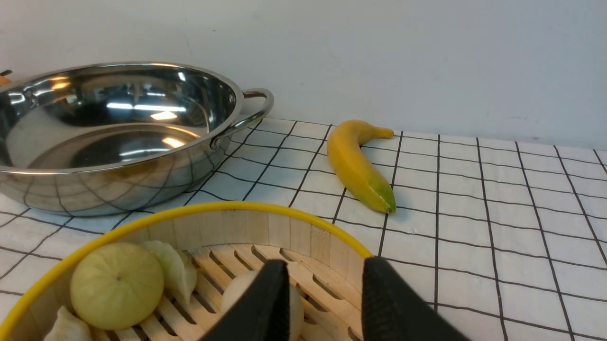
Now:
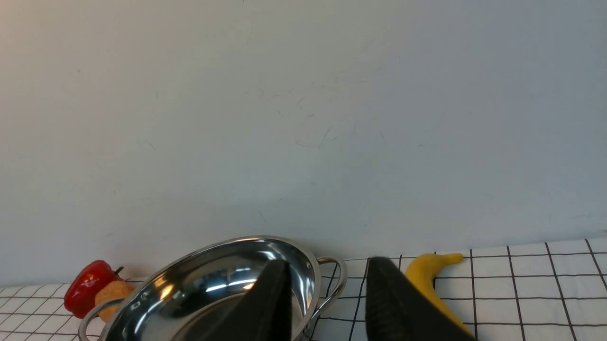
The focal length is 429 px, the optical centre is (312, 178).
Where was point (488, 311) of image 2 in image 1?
[407, 177]
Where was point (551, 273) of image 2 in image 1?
[476, 160]
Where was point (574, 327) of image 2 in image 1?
[488, 201]
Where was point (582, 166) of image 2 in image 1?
[537, 57]
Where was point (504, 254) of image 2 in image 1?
[434, 139]
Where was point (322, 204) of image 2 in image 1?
[261, 44]
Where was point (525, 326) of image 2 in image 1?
[441, 193]
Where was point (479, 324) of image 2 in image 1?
[396, 185]
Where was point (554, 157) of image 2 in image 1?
[514, 41]
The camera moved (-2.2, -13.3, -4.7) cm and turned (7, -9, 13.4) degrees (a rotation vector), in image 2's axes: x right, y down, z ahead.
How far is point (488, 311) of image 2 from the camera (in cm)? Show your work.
Match in image 1: (407, 177)
Lens distortion: small
Without the rotation = (407, 177) rotated by (-7, 9, -13.4) degrees = (484, 199)
Disparity in y = 199 - 311 = -112 px
Pixels from centre = 199 - 178 = 21 px
Depth = (focal length * move down - pixels from centre * move ahead) / disparity = (429 * (-13.3) - 21 * (-4.7)) / (-112) = (-5705.7 - (-98.7)) / (-112) = -5607 / (-112) = 50.1 cm
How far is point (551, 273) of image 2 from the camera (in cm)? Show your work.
Match in image 1: (476, 160)
Lens distortion: small
Without the rotation = (476, 160) rotated by (-7, 9, -13.4) degrees = (554, 164)
Disparity in y = 164 - 273 = -109 px
Pixels from centre = 164 - 178 = -14 px
Depth = (focal length * move down - pixels from centre * move ahead) / disparity = (429 * (-13.3) - (-14) * (-4.7)) / (-109) = (-5705.7 - 65.8) / (-109) = -5771.5 / (-109) = 52.9 cm
